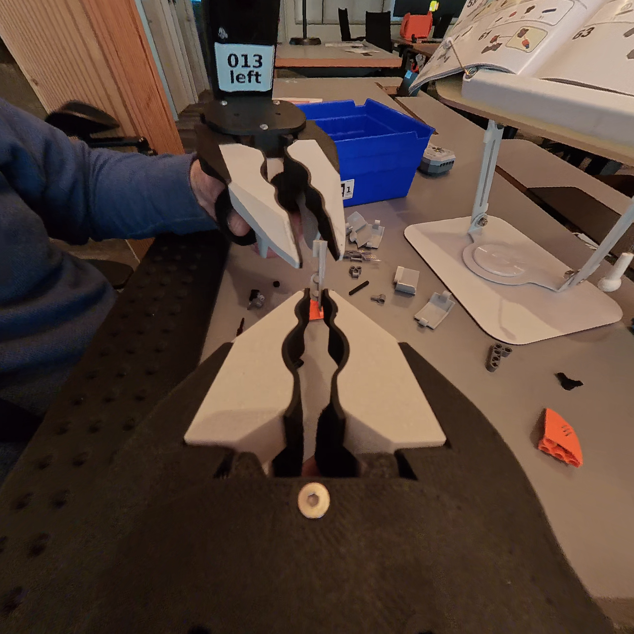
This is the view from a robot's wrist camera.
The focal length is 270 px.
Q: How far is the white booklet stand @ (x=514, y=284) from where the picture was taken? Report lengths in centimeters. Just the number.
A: 31.1
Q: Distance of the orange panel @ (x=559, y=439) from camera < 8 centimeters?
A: No.
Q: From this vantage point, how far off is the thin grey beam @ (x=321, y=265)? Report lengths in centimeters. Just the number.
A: 13.5
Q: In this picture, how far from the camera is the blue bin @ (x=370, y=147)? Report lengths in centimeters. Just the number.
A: 37.3
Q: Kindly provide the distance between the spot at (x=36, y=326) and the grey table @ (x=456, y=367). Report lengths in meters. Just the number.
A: 0.366
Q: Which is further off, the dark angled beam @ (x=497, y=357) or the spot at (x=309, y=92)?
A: spot at (x=309, y=92)
